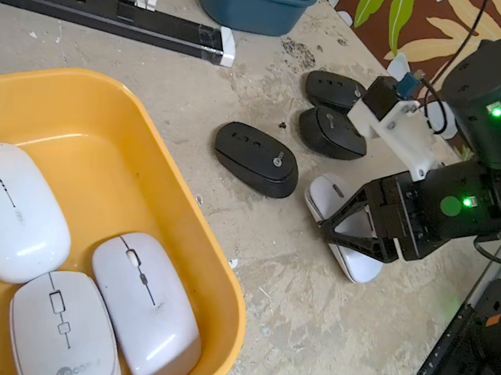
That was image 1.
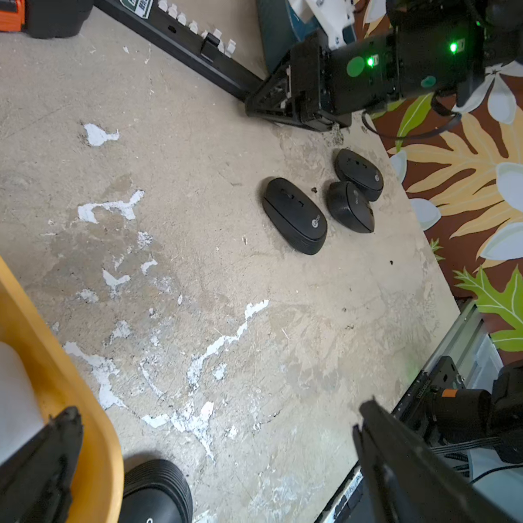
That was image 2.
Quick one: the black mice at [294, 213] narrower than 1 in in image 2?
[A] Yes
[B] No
B
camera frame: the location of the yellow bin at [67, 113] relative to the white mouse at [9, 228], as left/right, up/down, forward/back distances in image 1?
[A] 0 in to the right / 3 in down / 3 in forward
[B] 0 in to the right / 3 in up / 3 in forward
B
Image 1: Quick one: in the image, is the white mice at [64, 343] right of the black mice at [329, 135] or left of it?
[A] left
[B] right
A
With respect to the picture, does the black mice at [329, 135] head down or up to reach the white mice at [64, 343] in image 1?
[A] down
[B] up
A
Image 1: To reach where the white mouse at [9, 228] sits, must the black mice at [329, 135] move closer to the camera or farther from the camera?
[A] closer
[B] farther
A
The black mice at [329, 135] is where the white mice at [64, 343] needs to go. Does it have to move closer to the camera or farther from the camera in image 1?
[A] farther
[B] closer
A
